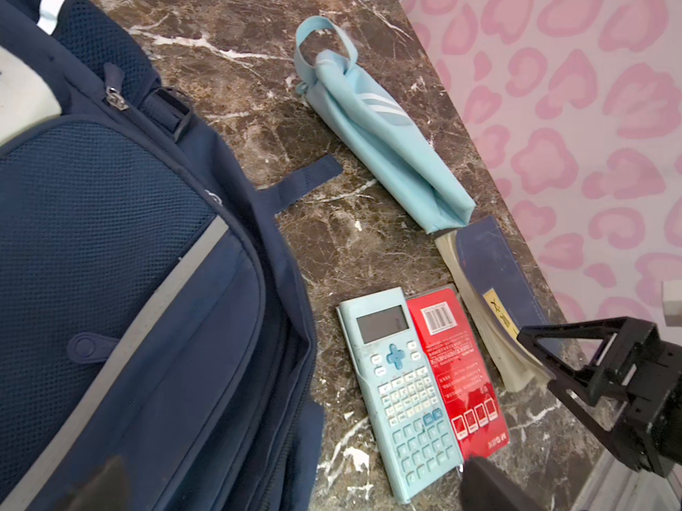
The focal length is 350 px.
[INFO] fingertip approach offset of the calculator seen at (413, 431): 15.4 centimetres
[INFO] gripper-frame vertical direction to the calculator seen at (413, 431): down
